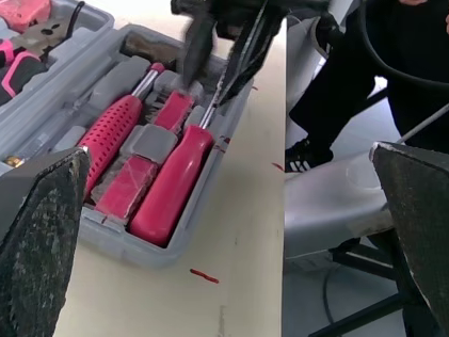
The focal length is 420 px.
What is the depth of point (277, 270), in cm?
23.0
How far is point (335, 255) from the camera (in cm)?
48.1
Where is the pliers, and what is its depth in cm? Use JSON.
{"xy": [25, 52], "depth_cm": 28.1}
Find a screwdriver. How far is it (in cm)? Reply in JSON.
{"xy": [105, 138], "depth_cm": 24.3}
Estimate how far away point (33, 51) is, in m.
0.29
